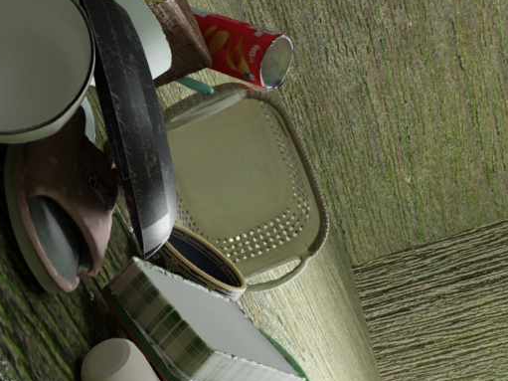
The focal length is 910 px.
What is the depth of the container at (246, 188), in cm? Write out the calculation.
Edges: (200, 93), (284, 284)
Physical size ≈ 25.7 cm
Apparent size = √((284 − 200)² + (284 − 93)²) = 209 px
Depth = focal length × physical size / apparent size = 910 × 25.7 / 209 = 111.9 cm
